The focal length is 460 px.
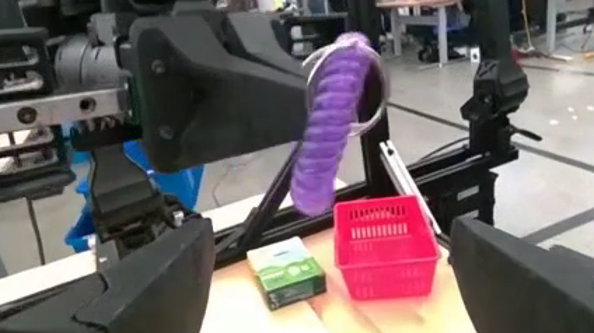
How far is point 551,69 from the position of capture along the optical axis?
4291 millimetres

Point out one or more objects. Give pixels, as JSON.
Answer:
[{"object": "band", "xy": [331, 116]}]

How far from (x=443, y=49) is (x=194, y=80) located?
5.155m

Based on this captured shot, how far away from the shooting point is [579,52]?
181.57 inches

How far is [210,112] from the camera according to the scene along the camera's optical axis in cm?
16.1

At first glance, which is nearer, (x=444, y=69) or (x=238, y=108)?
(x=238, y=108)

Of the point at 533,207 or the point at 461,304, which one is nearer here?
the point at 461,304

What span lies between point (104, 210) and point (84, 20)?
1.089ft

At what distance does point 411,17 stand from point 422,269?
16.926ft

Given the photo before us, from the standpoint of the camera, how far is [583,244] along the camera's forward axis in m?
1.875

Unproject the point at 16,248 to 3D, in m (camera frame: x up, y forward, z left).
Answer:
(-0.429, 2.352, 1.470)

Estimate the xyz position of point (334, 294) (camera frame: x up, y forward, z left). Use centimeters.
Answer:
(-15.0, 53.1, -4.3)

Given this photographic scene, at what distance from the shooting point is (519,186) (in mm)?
2392

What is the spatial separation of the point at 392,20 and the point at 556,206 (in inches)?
147.83

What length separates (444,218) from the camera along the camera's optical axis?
0.754 metres

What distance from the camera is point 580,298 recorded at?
0.217 feet

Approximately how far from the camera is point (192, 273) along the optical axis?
3.53 inches

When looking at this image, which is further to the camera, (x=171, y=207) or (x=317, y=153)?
(x=171, y=207)
